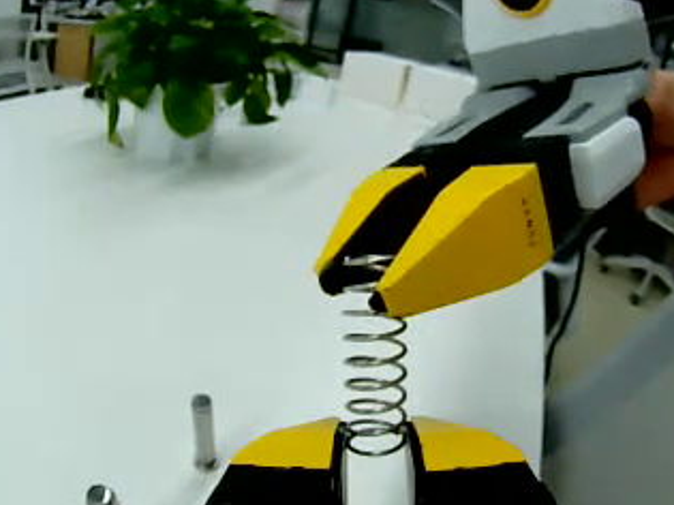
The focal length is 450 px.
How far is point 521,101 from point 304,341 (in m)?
0.27

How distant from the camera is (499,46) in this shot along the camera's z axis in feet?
0.56

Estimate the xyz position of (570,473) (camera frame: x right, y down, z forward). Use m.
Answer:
(0.166, 0.168, 0.274)

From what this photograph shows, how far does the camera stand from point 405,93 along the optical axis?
145.8 cm

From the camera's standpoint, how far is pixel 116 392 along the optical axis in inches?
11.29

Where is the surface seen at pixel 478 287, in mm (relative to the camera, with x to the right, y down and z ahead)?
(34, 9, 106)

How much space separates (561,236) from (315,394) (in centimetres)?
25.0

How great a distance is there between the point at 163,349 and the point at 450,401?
229 mm

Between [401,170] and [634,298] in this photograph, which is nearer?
[401,170]

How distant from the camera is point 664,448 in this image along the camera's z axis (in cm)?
21.6

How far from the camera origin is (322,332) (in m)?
0.39

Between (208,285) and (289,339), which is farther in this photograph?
(208,285)

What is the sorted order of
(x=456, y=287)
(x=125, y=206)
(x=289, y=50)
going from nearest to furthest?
(x=456, y=287)
(x=125, y=206)
(x=289, y=50)

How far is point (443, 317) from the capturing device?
0.44m

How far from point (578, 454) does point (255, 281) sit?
33.0 cm

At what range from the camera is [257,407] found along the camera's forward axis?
30.6 centimetres

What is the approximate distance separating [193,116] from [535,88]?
522 millimetres

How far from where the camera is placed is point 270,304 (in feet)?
1.36

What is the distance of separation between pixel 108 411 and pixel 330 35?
6.14 meters

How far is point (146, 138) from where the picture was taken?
0.65 m

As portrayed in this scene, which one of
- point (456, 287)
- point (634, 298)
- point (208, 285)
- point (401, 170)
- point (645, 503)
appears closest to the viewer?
point (456, 287)

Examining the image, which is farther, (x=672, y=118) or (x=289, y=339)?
(x=289, y=339)

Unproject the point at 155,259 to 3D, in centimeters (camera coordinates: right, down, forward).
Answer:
(-18.6, 1.0, 43.9)
